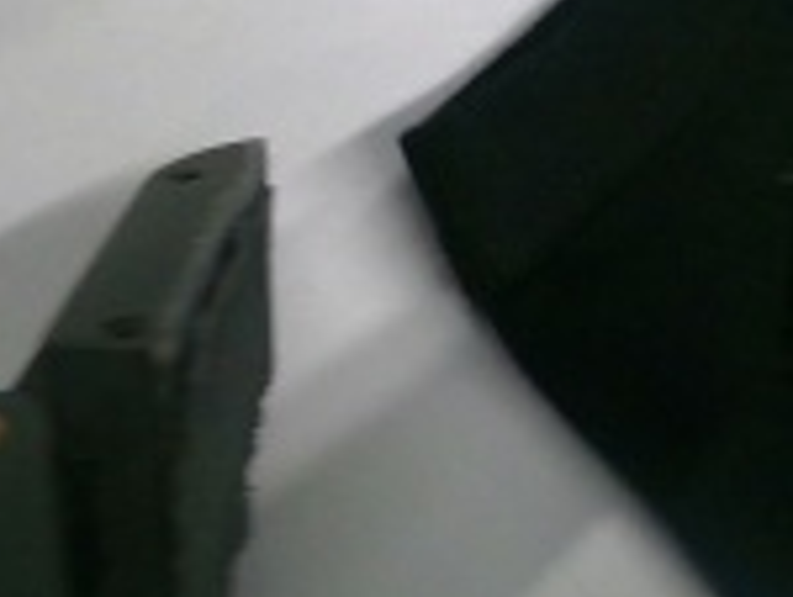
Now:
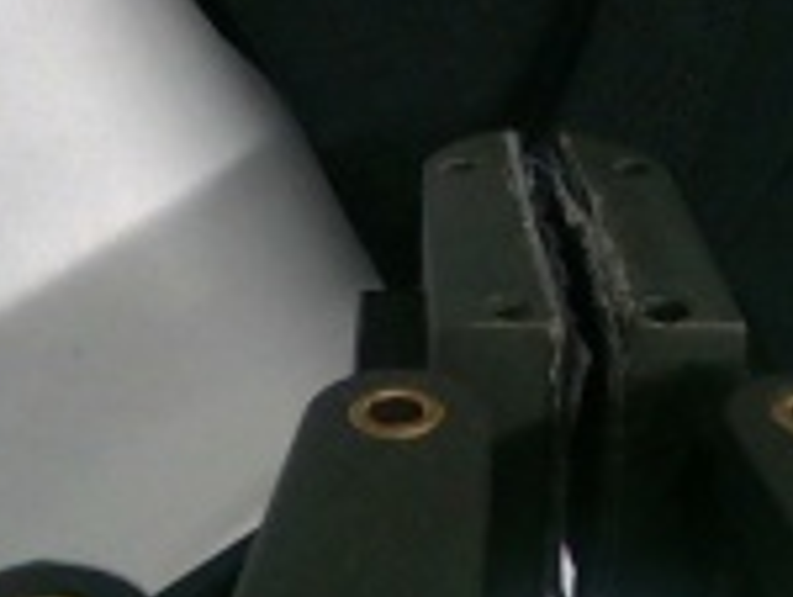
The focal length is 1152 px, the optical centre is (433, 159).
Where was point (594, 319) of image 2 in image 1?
on the gripper
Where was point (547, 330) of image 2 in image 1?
on the gripper
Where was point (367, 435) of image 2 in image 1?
on the gripper
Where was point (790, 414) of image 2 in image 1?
on the gripper
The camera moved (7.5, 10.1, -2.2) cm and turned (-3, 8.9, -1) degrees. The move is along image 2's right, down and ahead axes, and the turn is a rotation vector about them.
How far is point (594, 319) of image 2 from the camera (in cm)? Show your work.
Match in image 1: it moves with the camera, so can't triangulate
Depth by eye: about 8.3 cm
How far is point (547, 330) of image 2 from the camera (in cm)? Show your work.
Match in image 1: it moves with the camera, so can't triangulate
Depth by eye: about 7.9 cm
